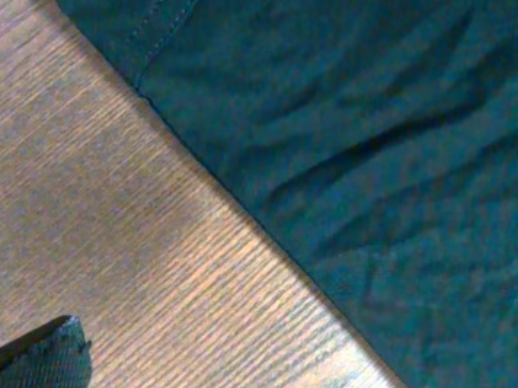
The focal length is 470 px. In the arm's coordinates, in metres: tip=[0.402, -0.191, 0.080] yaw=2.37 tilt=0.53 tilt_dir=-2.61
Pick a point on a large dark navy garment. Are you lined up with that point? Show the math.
Large dark navy garment: at (464, 86)
Going straight down, the gripper lands at: (271, 278)
Error right in the image ~ 0.083 m
Error up in the image ~ 0.082 m
Image right, in the arm's axes = (cos(yaw), sin(yaw)) = (cos(2.37), sin(2.37)) = (-0.717, 0.697)
Image up, in the arm's axes = (-sin(yaw), cos(yaw)) = (-0.697, -0.717)
Move = error right * image right + error up * image up = 0.083 * (-0.717, 0.697) + 0.082 * (-0.697, -0.717) = (-0.117, -0.001) m
New position = tip + move = (0.402, -0.191) + (-0.117, -0.001) = (0.285, -0.192) m
Distance to move = sqrt((-0.117)**2 + (-0.001)**2) = 0.117 m
Lined up (within 0.02 m)? 0.117 >= 0.02, so no
